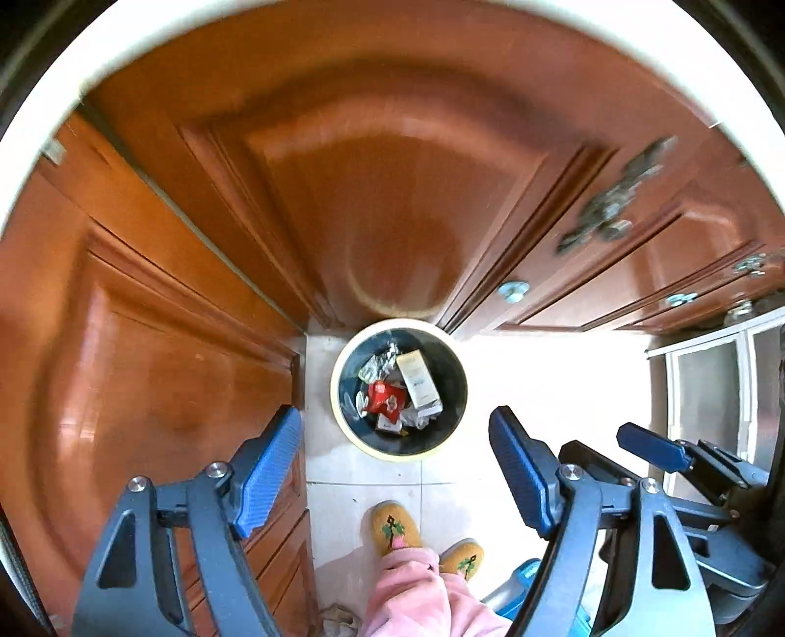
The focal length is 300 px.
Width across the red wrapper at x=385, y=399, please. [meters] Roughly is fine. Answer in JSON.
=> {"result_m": 0.08}
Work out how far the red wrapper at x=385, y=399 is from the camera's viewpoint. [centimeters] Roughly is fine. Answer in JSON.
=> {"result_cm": 63}
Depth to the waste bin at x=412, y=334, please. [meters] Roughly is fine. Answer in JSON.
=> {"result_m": 0.57}
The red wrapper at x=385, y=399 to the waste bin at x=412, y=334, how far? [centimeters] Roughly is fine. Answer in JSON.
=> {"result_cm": 16}
